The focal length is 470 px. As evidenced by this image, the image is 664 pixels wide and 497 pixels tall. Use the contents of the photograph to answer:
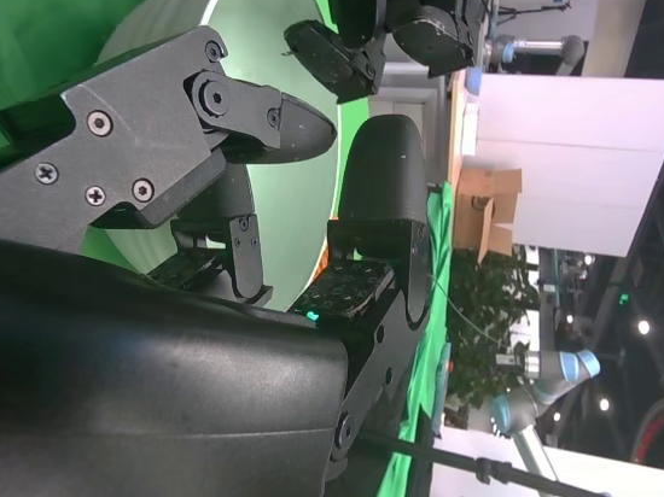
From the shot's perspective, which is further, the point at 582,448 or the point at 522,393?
the point at 582,448

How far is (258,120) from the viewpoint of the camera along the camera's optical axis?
129 millimetres

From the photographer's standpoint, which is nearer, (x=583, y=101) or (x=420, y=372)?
(x=420, y=372)

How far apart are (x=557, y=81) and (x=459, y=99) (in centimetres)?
56.5

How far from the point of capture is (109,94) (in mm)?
88

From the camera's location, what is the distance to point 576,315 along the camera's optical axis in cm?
498.3

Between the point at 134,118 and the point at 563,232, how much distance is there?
2.84 m

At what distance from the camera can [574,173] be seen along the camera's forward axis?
2347 millimetres

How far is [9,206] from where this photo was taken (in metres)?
0.07

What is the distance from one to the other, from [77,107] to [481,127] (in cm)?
244.5

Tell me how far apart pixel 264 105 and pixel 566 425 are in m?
5.55

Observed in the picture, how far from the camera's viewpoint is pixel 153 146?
9.9cm

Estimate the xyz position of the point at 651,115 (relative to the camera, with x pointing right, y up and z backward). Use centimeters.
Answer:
(148.1, 61.9, -207.2)

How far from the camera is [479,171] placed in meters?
2.36

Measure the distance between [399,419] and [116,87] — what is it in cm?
90.8

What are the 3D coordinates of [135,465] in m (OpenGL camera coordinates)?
(-0.028, -0.031, -0.070)

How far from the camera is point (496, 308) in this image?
4.07 metres

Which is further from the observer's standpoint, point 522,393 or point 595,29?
point 595,29

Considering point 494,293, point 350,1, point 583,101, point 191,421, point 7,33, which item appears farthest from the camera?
point 494,293

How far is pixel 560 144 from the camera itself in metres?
2.27

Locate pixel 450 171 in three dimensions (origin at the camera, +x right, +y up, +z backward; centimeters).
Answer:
(52.3, 33.7, -203.4)

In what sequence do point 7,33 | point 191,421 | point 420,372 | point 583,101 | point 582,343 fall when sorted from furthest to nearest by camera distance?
1. point 582,343
2. point 583,101
3. point 420,372
4. point 7,33
5. point 191,421

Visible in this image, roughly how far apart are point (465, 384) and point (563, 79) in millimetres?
2685
